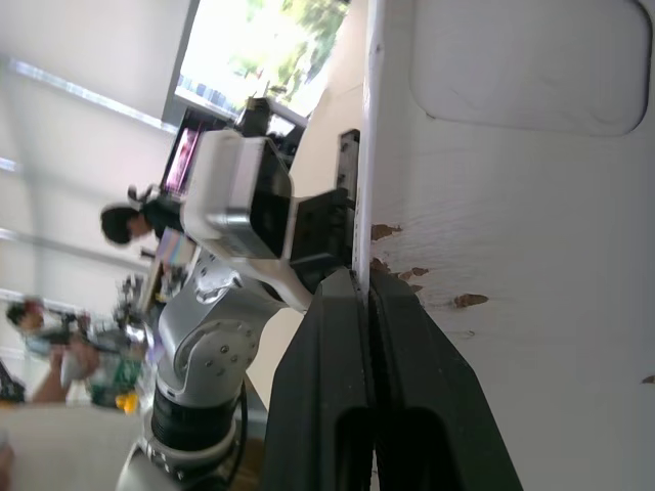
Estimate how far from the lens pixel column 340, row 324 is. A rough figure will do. 7 cm
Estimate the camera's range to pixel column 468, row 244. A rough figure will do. 12 cm
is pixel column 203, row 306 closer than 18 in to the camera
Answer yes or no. yes
